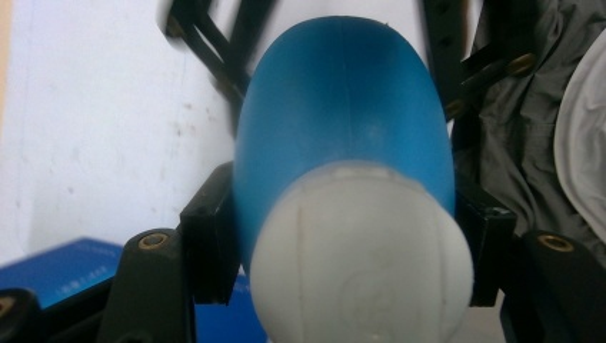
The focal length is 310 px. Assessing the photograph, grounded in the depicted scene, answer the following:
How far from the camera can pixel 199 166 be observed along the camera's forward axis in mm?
347

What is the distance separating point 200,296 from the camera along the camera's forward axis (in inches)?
3.06

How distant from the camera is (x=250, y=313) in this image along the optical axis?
28.3 centimetres

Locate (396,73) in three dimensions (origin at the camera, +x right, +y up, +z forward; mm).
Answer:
(22, 23, 71)

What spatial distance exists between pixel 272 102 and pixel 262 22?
0.132 ft

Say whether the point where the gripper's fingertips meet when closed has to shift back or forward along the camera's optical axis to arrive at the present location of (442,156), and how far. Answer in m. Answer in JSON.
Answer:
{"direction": "back", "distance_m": 0.040}

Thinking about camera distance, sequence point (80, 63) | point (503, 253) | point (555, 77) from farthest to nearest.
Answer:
point (555, 77), point (80, 63), point (503, 253)

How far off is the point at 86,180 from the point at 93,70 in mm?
126

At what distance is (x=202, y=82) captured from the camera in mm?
339

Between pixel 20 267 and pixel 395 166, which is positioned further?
pixel 20 267

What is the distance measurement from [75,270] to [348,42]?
0.33 metres

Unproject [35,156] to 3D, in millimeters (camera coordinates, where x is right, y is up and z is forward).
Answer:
(-311, 17, 357)

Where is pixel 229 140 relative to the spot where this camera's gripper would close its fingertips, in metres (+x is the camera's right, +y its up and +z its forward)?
(-0.091, 0.040, 0.231)

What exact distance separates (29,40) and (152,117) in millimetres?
164

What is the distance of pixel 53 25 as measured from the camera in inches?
13.49

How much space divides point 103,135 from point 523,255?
39.9 centimetres

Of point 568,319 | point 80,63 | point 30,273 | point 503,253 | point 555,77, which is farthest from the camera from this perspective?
point 555,77

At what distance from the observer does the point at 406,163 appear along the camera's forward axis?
6.5cm

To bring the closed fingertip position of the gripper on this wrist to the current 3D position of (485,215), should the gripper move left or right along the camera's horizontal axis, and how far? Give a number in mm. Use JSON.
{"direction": "right", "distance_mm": 31}

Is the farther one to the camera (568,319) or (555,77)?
(555,77)

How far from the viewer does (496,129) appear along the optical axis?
1.472 ft

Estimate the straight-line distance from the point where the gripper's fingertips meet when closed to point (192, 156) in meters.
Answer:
0.27

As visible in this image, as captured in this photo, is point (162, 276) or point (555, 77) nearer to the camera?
point (162, 276)

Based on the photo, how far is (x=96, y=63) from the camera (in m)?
0.34

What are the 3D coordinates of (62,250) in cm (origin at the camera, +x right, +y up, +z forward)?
(-25.0, -8.3, 32.0)

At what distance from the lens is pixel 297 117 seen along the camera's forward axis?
0.07 metres

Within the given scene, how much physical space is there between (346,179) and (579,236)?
0.50m
